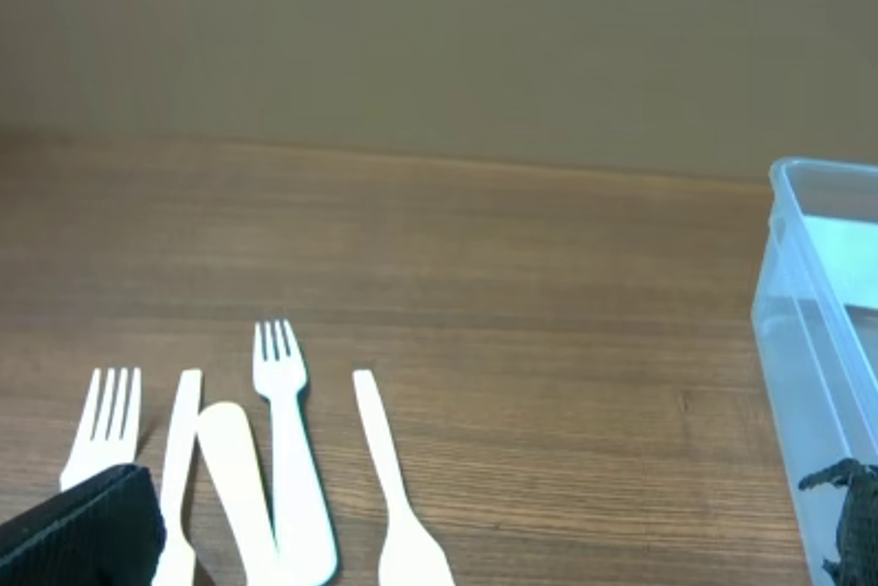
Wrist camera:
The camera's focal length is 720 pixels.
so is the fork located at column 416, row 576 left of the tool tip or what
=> Yes.
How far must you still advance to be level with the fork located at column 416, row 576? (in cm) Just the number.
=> 11.6
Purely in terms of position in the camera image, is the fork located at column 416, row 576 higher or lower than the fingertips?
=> Lower.
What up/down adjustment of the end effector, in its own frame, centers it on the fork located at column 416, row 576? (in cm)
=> down by 15.8
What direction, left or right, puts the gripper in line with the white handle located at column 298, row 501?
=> left
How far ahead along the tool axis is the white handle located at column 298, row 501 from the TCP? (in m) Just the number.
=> 0.146
